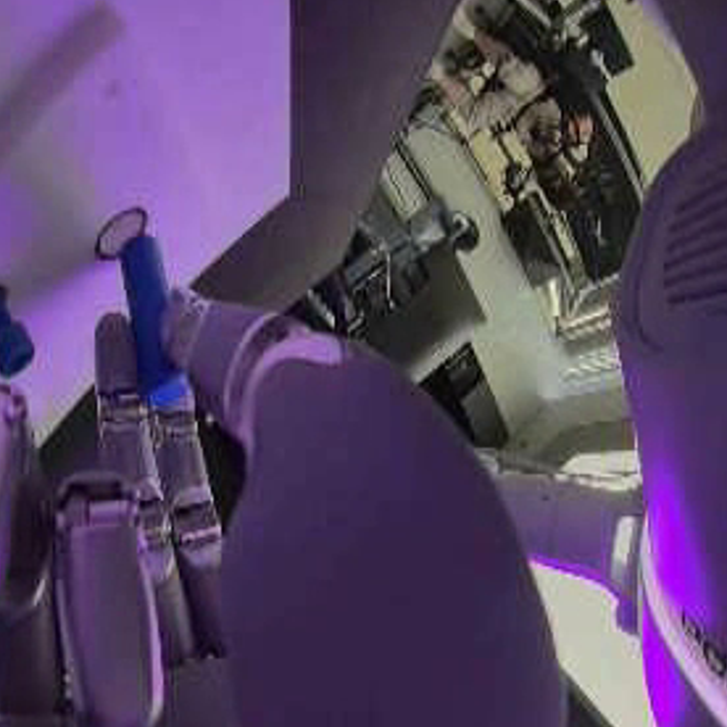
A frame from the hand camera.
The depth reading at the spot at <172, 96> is 8.8 cm.
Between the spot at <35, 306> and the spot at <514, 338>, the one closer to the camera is the spot at <35, 306>.
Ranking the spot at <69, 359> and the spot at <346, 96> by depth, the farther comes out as the spot at <346, 96>.
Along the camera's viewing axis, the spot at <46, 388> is 13.2 cm out.
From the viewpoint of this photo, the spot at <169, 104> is 9.0 cm away.
